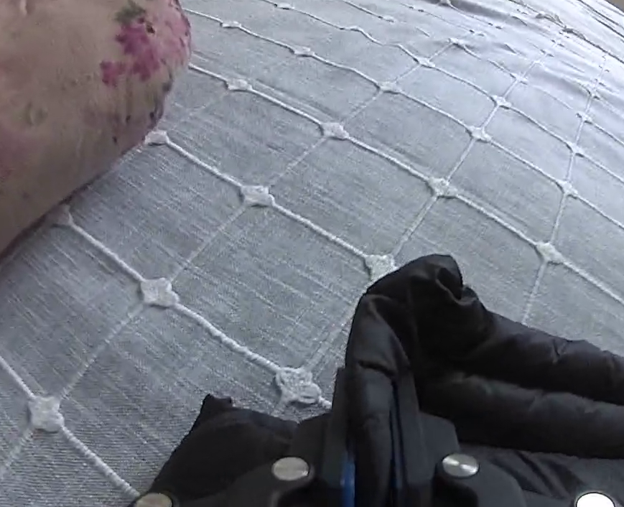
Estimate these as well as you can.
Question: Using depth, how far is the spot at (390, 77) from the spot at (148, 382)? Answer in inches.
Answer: 11.0 inches

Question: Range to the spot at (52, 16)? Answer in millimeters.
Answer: 166 millimeters, roughly.

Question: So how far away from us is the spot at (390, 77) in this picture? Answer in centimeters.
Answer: It's 32.5 centimeters away.

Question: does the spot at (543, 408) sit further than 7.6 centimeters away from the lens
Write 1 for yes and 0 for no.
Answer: 1

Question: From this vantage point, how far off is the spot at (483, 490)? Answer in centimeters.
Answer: 6.3 centimeters.

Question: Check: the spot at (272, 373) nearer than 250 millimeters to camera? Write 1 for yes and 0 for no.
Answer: 1

